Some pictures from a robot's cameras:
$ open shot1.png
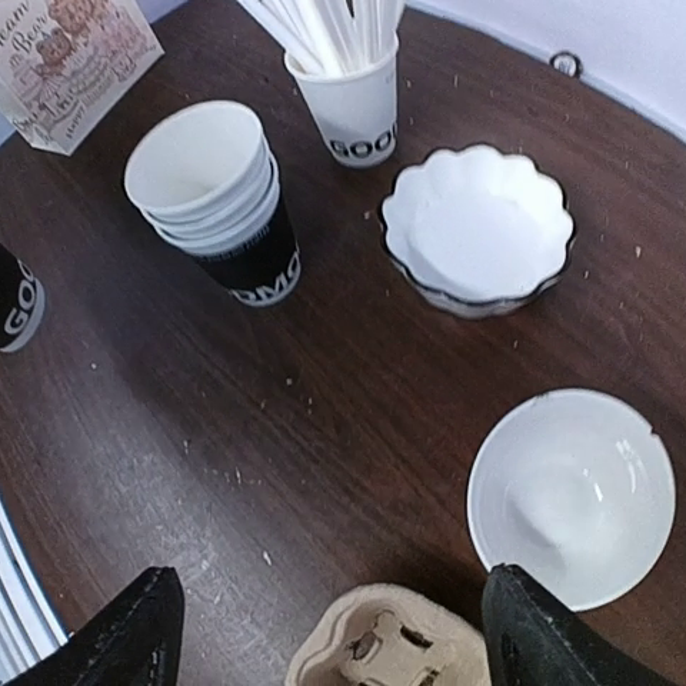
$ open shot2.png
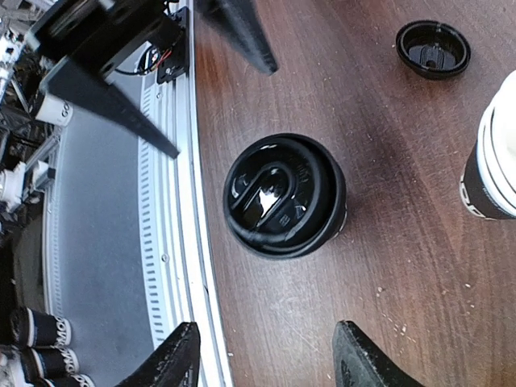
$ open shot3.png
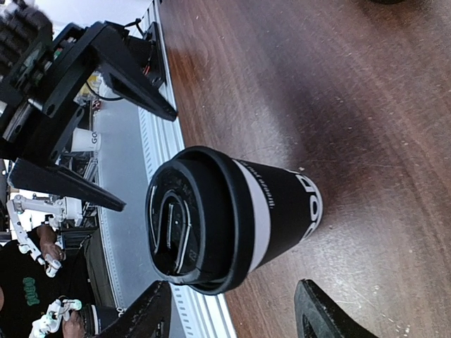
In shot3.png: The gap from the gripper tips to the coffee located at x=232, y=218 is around 0.034m.
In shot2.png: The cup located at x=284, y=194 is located 0.093m from the end effector's fingertips.
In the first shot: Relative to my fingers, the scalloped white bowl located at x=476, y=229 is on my right.
